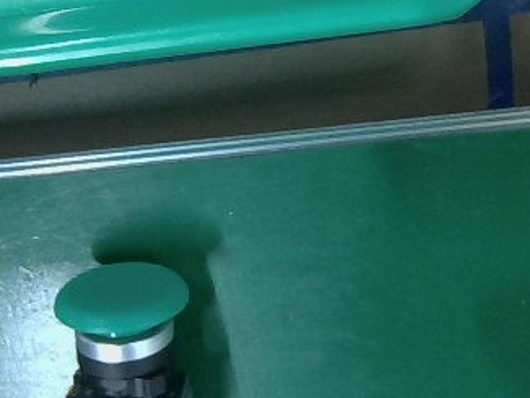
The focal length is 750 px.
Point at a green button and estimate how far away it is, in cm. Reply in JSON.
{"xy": [121, 299], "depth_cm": 22.5}
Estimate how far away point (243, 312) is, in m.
0.244
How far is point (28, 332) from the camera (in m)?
0.245
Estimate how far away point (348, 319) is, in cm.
24.4
